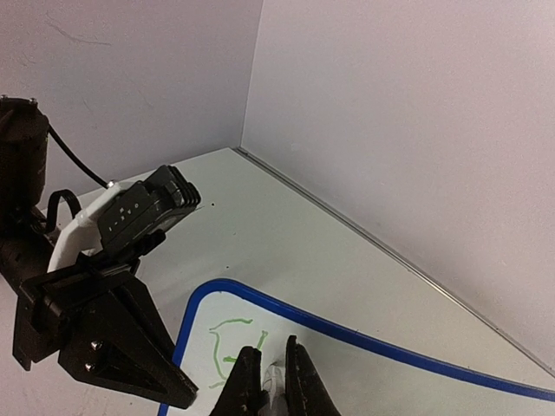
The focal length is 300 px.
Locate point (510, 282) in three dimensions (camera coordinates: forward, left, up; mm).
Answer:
(365, -386, -120)

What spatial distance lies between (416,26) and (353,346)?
43.4 cm

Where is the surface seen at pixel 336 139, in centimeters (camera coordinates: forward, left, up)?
(52.8, -12.0, 12.6)

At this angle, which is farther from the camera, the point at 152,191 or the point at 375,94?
the point at 375,94

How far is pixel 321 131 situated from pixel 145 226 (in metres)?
0.468

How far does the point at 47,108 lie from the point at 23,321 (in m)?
0.393

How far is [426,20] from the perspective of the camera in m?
0.331

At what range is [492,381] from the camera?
0.359 feet

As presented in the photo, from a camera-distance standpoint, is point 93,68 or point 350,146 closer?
point 93,68

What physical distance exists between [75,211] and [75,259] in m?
0.028

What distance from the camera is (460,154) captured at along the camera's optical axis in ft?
1.235

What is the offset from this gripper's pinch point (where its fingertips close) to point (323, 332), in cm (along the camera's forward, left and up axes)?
(3.8, -2.3, -0.7)

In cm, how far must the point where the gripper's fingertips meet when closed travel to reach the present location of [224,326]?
5.7

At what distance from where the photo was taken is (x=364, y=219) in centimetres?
54.3

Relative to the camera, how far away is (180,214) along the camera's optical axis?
0.497ft

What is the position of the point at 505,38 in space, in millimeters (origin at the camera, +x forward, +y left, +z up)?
(262, -306, 223)

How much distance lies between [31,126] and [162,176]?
102 mm

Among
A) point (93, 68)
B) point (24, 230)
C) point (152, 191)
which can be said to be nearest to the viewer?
point (152, 191)

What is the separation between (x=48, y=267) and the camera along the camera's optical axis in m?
0.149

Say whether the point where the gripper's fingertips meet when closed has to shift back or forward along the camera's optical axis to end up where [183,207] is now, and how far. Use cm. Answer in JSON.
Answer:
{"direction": "forward", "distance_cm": 5.0}

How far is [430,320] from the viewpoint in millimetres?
386

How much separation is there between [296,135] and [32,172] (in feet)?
1.654

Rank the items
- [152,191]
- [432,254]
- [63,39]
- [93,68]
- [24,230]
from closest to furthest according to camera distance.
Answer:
[152,191] < [24,230] < [63,39] < [93,68] < [432,254]

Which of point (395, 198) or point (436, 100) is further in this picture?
point (395, 198)

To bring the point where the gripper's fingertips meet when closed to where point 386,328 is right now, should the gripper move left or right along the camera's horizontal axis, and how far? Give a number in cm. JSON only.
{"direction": "right", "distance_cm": 15.6}

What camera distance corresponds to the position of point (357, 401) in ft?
0.419

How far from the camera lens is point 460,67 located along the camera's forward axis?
32.8 centimetres
